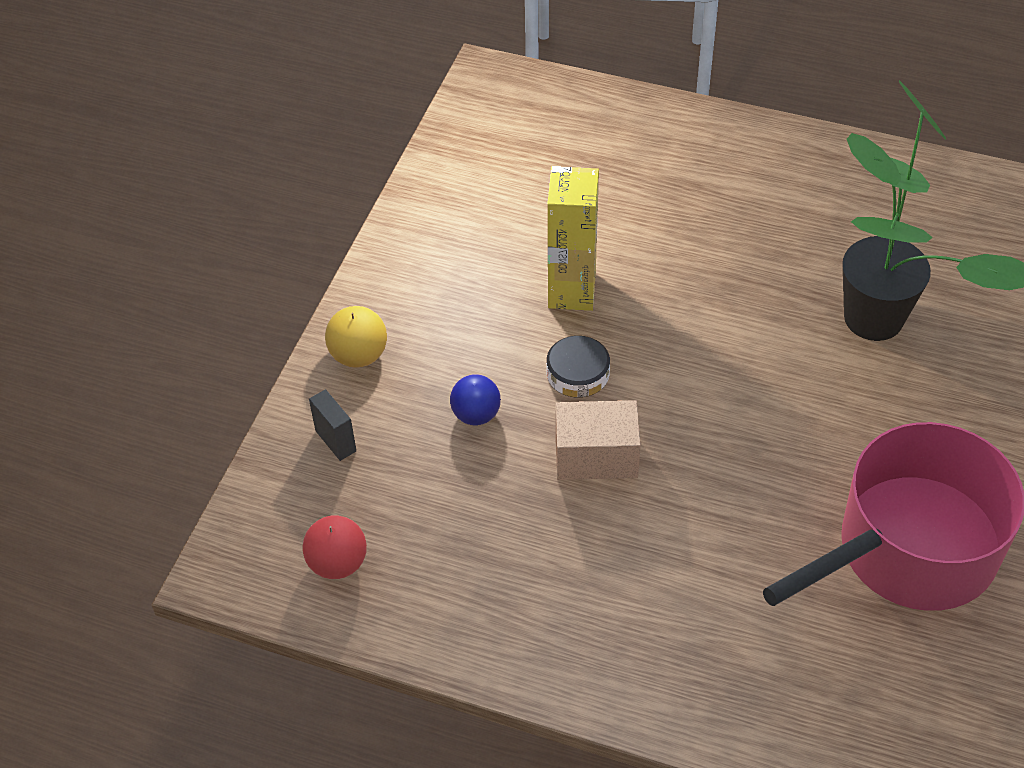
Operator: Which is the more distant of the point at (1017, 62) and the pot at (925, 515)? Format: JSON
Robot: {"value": "point at (1017, 62)"}
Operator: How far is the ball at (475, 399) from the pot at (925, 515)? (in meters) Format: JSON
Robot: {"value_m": 0.59}
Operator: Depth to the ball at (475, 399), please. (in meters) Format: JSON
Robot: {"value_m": 2.00}
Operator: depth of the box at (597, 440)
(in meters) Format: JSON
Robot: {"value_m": 1.94}
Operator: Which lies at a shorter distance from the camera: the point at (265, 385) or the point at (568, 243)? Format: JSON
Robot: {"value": "point at (568, 243)"}
